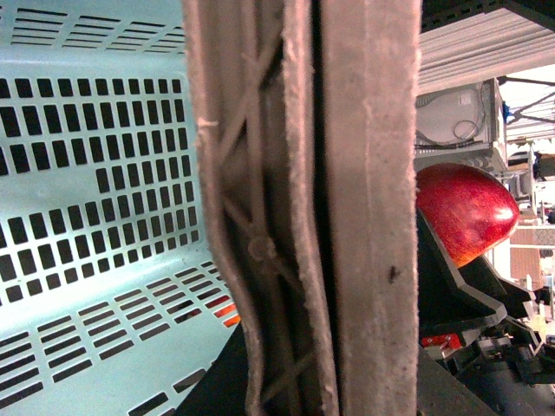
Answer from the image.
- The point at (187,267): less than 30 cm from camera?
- Yes
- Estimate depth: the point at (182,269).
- 15.6 cm
